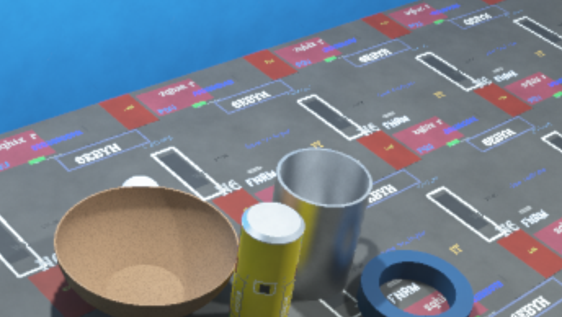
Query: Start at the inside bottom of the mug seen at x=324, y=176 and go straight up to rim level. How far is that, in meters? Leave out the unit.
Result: 0.114
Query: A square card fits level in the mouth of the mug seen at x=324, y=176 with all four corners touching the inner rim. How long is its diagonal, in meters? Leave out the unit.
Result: 0.084
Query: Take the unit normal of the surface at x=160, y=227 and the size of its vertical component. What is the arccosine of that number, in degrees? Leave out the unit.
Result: 49
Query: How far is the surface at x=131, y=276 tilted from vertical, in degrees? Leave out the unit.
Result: 90
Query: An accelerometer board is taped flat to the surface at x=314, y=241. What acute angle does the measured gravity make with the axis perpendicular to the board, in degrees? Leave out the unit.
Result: 89
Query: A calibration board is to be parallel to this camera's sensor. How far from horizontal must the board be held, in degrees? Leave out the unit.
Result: 55
